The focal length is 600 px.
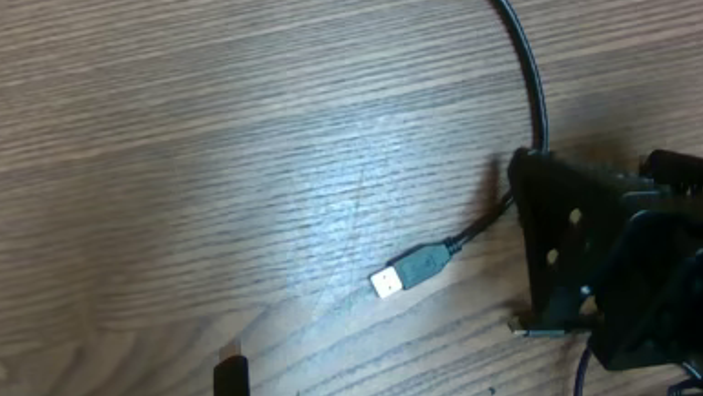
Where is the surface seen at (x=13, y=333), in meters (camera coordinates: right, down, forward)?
(-0.164, 0.066, 0.269)

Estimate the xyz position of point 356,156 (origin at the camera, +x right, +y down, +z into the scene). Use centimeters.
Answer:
(0.2, -2.1, 30.4)

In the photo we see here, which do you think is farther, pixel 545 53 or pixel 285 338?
pixel 545 53

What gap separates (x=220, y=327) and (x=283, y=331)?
3.2 centimetres

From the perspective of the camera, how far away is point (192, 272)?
0.286m

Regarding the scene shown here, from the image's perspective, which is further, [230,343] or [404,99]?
[404,99]

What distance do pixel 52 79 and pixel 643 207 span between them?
0.856 ft

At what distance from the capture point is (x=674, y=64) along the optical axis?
337 mm

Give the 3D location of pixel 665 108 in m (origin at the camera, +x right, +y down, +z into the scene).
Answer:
(0.165, -0.047, 0.335)

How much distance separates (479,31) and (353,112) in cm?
7.8

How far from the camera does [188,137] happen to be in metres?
0.290

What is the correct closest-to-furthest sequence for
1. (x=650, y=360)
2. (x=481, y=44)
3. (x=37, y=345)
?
1. (x=650, y=360)
2. (x=37, y=345)
3. (x=481, y=44)

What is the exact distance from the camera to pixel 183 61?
0.291 meters

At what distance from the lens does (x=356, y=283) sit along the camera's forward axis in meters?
0.301

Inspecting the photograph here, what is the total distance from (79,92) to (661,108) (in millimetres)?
301

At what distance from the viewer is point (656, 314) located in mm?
219

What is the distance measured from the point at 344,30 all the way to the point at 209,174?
0.100 m

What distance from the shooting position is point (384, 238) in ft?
0.999

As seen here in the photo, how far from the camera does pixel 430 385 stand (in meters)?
0.305

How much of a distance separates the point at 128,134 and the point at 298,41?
9.6 cm

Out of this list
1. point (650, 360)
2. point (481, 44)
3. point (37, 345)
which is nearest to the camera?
point (650, 360)

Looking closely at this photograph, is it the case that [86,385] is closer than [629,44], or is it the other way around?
[86,385]

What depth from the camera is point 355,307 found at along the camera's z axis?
300 millimetres
